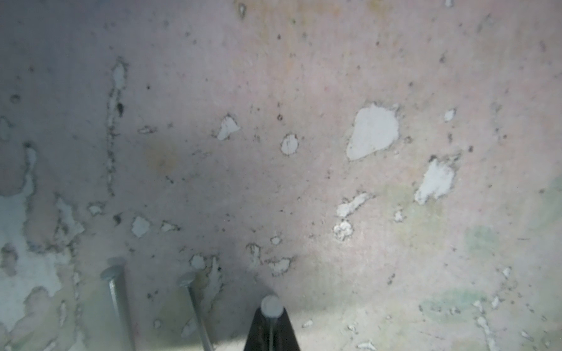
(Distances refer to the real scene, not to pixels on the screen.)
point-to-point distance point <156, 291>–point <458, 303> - 5.6 inches
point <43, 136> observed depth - 2.6 inches
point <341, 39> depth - 3.0 inches
